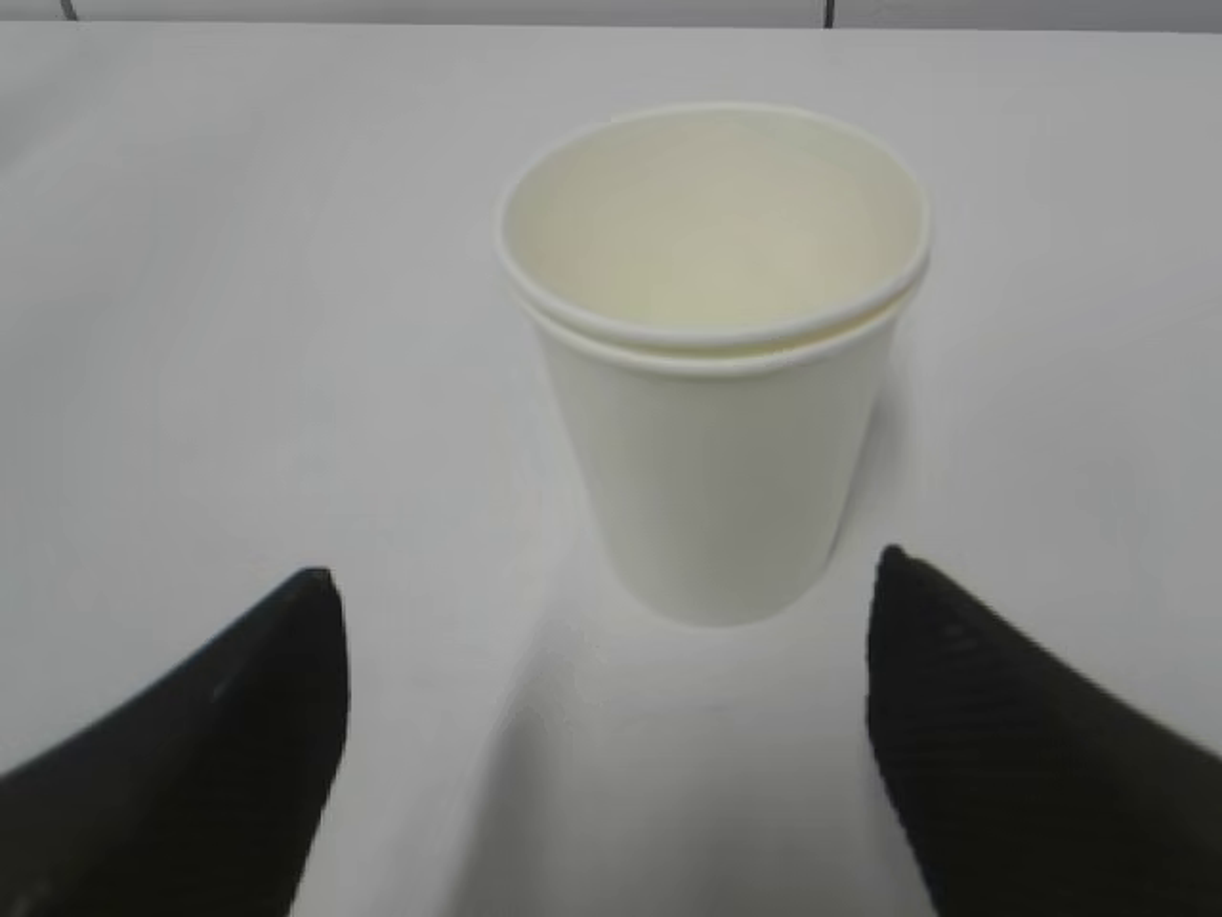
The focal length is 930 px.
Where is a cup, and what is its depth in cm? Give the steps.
Position in the image: (715, 262)
Edge pixels: (668, 110), (831, 549)
Size in pixels = √((831 − 668)² + (549 − 110)²) = 468 px
Physical size ≈ 9.8 cm
Distance = focal length × physical size / size in pixels = 930 × 9.8 / 468 = 19.5 cm
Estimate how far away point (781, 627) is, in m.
0.204
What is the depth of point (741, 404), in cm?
15.0
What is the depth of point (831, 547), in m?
0.216
